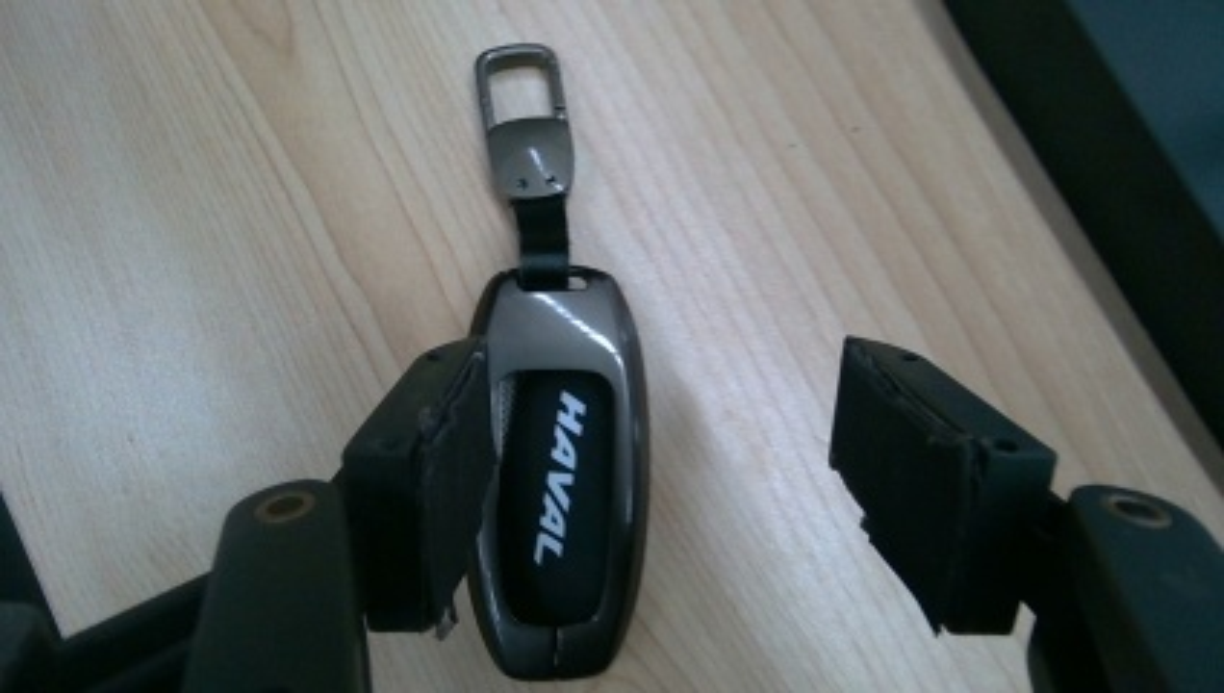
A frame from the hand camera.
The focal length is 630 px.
| line length the glossy key fob at (555, 573) to the metal clip at (529, 140) | 10.0 centimeters |
| the metal clip at (529, 140) grasp width | 2.0 centimeters |
| the glossy key fob at (555, 573) depth | 13.2 centimeters |
